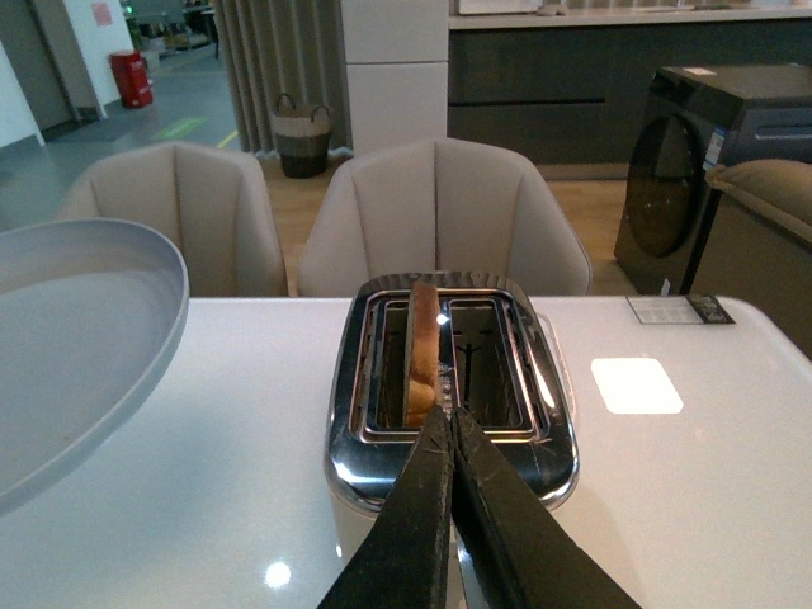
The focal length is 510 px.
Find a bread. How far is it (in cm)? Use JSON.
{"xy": [421, 383], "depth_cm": 32.2}
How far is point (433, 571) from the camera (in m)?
0.06
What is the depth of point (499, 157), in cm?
89.9
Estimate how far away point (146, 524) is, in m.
0.47
